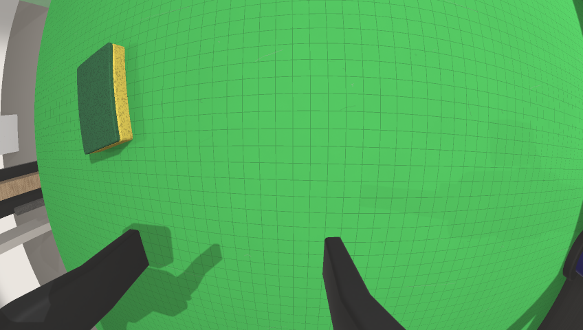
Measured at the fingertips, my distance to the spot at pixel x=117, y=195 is twenty-three centimetres.
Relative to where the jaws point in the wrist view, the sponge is eight centimetres up.
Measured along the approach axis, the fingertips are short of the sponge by eleven centimetres.
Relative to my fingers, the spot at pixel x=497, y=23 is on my right.
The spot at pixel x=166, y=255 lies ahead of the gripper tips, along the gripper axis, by twelve centimetres.
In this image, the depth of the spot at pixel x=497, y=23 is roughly thirteen centimetres.
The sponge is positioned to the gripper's left.
